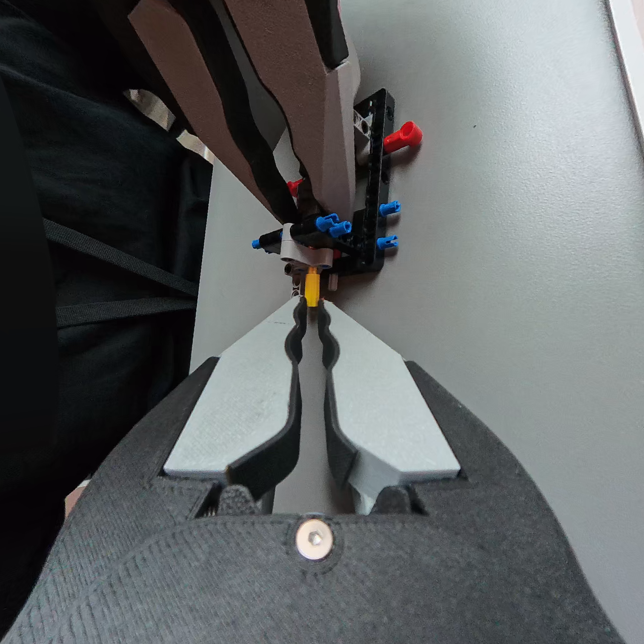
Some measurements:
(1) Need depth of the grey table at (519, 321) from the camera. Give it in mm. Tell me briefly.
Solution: Approximately 106 mm.
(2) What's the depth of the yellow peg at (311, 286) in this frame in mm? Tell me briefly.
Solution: Close to 147 mm.
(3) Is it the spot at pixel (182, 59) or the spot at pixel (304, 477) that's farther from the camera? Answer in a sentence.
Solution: The spot at pixel (304, 477) is further away.
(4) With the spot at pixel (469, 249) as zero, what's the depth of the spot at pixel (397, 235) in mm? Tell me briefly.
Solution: 24 mm more distance.
